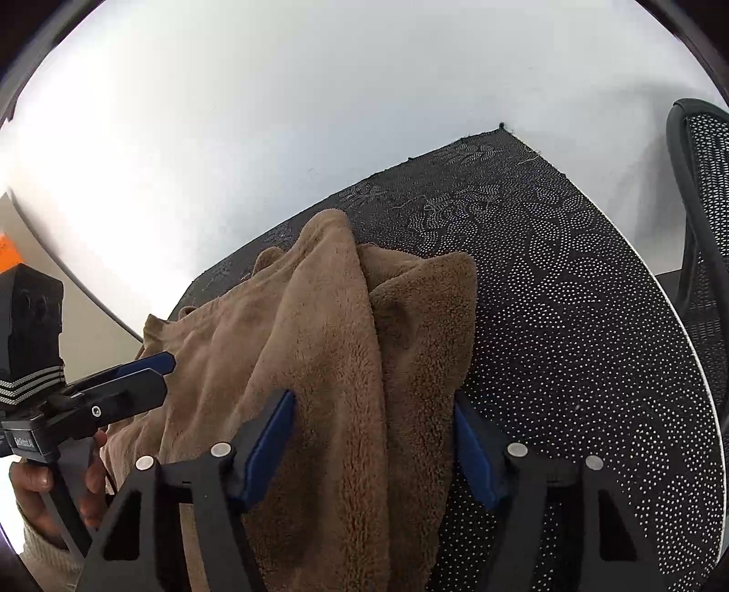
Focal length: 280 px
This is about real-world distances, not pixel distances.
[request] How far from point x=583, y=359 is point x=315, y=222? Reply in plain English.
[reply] Looks like 228 mm.
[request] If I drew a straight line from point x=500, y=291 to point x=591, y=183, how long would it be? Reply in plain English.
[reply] Best guess: 454 mm.
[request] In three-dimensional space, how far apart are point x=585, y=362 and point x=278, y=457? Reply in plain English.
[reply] Straight line: 141 mm.
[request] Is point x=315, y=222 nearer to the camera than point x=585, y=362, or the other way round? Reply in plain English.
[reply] Point x=585, y=362, I think.
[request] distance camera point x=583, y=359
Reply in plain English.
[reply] Maybe 107 mm.
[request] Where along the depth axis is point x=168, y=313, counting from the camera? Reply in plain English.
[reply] Looks like 816 mm.
